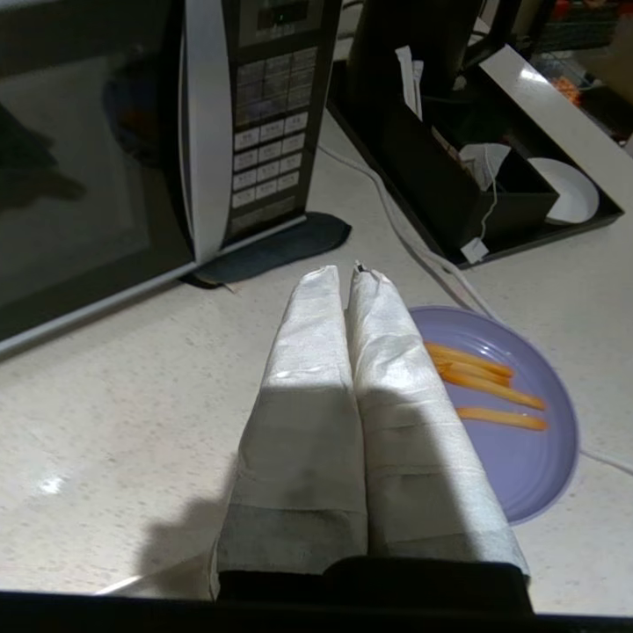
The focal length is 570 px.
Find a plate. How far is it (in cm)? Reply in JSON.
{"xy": [578, 196], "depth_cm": 62.7}
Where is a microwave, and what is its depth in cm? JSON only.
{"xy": [0, 156], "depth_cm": 30.8}
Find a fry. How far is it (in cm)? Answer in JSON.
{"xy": [520, 420], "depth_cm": 48.3}
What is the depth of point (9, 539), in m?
0.383
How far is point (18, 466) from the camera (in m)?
0.412
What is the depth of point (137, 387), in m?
0.454
